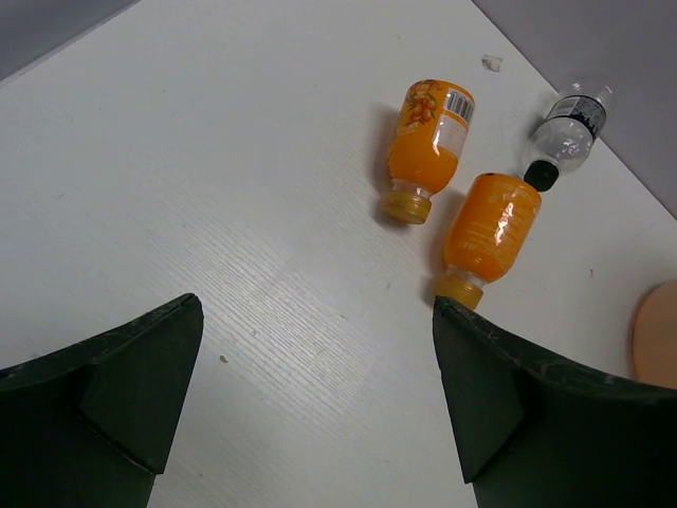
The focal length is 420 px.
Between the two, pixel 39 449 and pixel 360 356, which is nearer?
pixel 39 449

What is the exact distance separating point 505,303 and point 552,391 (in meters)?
0.37

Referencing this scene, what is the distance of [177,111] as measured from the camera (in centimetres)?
34.0

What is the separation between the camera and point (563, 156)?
423mm

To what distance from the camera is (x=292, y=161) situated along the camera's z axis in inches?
14.41

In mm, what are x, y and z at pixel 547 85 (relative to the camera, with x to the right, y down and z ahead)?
(267, -212, 506)

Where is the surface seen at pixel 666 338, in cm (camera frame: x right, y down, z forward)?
(34.2, 8.1, 41.8)

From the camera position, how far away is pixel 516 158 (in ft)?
1.51

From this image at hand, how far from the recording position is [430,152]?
34.5 cm

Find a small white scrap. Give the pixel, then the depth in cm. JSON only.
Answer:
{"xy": [492, 64], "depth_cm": 48.0}

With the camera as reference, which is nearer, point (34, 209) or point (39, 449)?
point (39, 449)

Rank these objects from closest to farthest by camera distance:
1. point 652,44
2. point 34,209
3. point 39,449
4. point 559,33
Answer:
point 39,449 → point 34,209 → point 652,44 → point 559,33

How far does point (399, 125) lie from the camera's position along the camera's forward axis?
36.4 cm

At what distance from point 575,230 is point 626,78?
0.576ft

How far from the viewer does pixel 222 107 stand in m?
0.35

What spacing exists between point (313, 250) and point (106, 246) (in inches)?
6.23

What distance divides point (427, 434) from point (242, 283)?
0.662ft

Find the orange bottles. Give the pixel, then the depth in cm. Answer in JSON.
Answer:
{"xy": [428, 142], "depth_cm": 34.5}

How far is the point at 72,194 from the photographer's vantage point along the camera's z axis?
300mm
